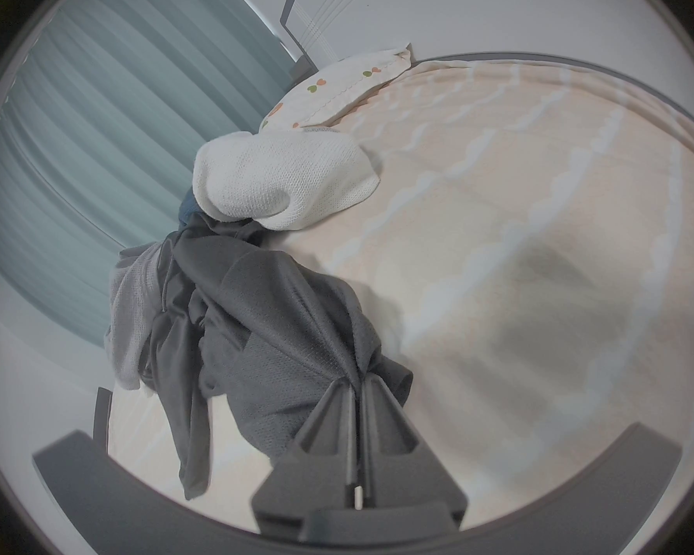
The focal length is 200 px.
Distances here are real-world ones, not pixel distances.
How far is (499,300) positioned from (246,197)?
194mm

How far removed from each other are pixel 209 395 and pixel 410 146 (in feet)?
1.040

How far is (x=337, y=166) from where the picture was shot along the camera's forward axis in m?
0.150

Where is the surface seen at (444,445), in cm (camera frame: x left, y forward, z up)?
(-4.0, 6.4, -7.0)

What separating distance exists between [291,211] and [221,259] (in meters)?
0.072

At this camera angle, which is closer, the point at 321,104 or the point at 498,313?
the point at 498,313

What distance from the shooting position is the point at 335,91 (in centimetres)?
33.6

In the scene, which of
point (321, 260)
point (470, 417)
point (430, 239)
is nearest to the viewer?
point (470, 417)

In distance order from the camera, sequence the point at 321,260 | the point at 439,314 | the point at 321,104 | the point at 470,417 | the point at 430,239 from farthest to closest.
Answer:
the point at 321,104, the point at 321,260, the point at 430,239, the point at 439,314, the point at 470,417

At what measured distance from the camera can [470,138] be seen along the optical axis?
138mm

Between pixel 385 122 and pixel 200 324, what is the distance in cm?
35.3

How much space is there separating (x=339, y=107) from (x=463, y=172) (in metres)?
0.375

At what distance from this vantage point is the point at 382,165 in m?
0.183

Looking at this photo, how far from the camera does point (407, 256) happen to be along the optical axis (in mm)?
120

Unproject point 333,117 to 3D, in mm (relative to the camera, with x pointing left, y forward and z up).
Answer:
(30, 357, 340)

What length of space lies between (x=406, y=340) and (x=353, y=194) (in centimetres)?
13.2

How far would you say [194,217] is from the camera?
18.8 centimetres

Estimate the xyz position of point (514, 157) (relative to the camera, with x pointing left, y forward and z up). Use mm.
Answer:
(-123, 106, 88)

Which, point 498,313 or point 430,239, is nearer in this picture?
point 498,313

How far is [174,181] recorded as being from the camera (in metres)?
0.968

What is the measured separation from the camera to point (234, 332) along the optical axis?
0.443ft

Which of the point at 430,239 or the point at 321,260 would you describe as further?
the point at 321,260

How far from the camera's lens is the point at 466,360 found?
0.076m
